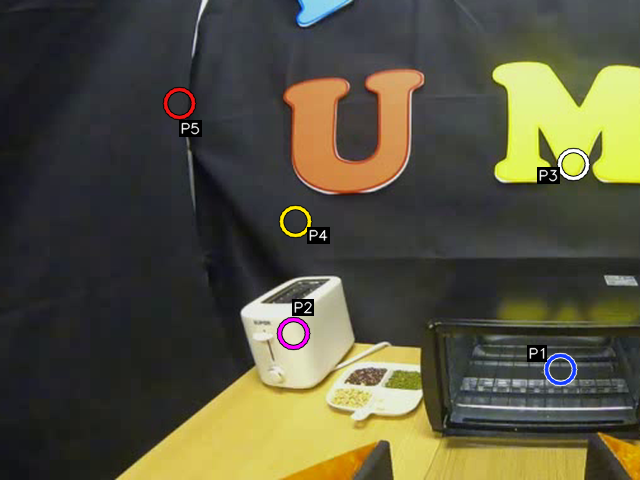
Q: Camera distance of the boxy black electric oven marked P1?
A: 48.7 cm
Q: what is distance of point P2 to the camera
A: 63.9 cm
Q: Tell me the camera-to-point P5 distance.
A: 90.0 cm
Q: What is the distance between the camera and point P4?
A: 91.3 cm
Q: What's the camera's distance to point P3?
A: 66.2 cm
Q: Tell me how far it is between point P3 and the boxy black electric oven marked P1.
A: 45.6 cm
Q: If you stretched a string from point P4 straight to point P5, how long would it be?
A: 44.7 cm
